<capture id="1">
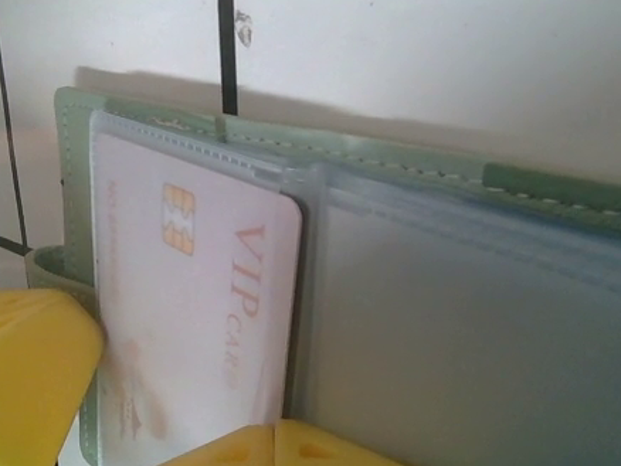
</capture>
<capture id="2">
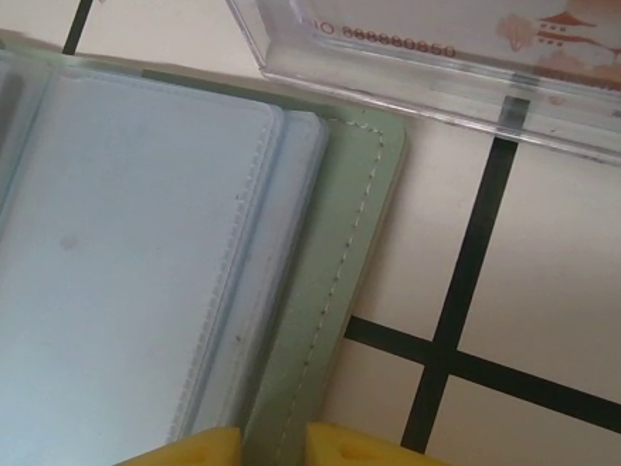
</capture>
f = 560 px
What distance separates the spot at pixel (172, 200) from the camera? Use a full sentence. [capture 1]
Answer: The spot at pixel (172, 200) appears at a camera distance of 96 mm.
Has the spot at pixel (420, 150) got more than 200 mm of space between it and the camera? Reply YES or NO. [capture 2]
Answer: NO
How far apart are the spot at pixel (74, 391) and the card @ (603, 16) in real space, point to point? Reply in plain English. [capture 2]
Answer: Straight-line distance, the spot at pixel (74, 391) to the card @ (603, 16): 103 mm.
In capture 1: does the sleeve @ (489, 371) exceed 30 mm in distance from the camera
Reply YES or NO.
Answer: YES
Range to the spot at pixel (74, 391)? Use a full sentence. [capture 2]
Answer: The estimated depth of the spot at pixel (74, 391) from the camera is 102 mm.
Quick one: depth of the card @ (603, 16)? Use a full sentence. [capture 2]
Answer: The camera sees the card @ (603, 16) at a depth of 73 mm.
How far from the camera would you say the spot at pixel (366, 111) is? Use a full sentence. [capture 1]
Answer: The distance from the camera to the spot at pixel (366, 111) is 79 mm.
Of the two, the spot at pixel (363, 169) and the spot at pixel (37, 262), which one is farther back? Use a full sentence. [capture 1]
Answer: When the spot at pixel (363, 169) and the spot at pixel (37, 262) are compared by camera distance, the farther is the spot at pixel (37, 262).
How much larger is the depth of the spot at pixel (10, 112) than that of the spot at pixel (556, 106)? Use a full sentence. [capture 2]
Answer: The distance from the camera to the spot at pixel (10, 112) exceeds that to the spot at pixel (556, 106) by 25 mm.
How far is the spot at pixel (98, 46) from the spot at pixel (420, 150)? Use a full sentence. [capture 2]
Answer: The spot at pixel (98, 46) and the spot at pixel (420, 150) are 79 mm apart.
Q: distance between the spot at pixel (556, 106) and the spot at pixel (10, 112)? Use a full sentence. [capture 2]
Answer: A straight line from the spot at pixel (556, 106) to the spot at pixel (10, 112) would be 109 mm long.
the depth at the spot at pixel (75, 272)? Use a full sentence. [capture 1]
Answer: Looking through the camera, the spot at pixel (75, 272) is about 135 mm away.
